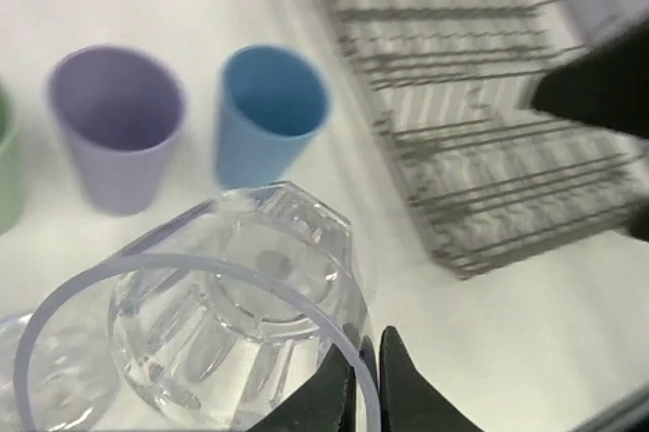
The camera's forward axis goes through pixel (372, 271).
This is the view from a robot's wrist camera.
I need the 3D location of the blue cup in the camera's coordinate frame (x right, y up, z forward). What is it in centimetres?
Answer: -8.7, 14.7, 47.5
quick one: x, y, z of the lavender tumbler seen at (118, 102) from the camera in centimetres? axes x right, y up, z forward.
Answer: -19.6, 13.0, 41.4
